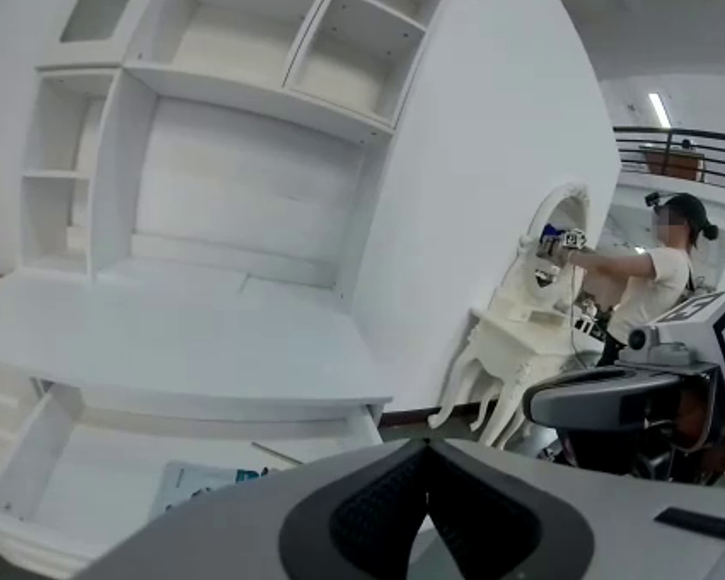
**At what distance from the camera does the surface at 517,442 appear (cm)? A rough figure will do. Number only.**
128

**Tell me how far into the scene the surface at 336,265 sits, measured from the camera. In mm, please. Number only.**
935

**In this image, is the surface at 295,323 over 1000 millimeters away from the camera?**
no

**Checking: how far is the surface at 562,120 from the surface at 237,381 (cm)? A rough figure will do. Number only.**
170

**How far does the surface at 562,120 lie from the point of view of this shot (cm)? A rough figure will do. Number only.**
98

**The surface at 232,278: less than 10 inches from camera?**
no

